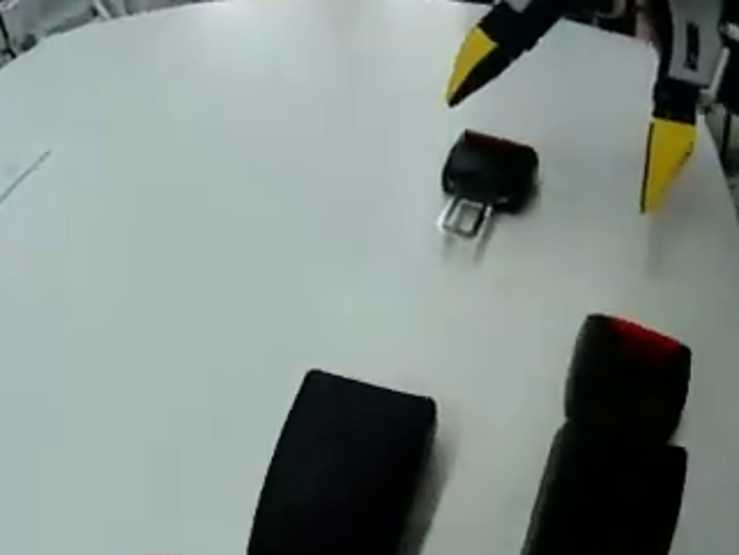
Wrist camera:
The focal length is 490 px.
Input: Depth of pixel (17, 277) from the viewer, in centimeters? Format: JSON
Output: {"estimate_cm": 25.4}
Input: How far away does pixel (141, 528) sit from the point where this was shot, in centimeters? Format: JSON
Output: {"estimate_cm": 15.8}
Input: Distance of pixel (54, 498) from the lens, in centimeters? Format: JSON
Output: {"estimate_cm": 16.4}
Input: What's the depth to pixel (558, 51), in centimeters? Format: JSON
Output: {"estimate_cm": 43.0}
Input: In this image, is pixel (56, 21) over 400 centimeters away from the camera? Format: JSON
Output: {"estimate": false}
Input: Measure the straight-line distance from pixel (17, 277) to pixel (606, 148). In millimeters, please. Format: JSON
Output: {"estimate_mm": 407}
